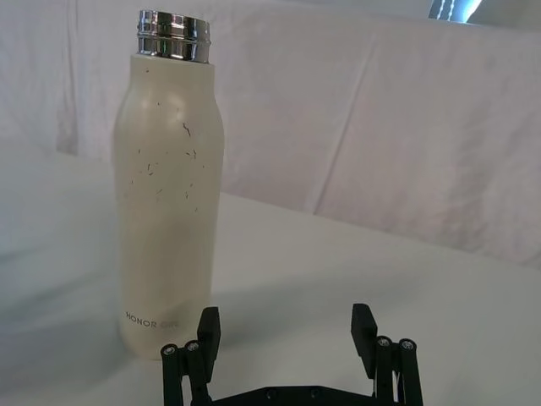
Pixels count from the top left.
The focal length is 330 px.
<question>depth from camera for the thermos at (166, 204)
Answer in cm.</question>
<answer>19.6 cm</answer>
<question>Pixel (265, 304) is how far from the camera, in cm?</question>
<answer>31.8 cm</answer>
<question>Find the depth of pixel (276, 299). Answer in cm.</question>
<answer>32.7 cm</answer>
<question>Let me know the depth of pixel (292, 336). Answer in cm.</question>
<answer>28.4 cm</answer>
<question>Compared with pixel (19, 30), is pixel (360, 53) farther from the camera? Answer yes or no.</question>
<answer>no</answer>
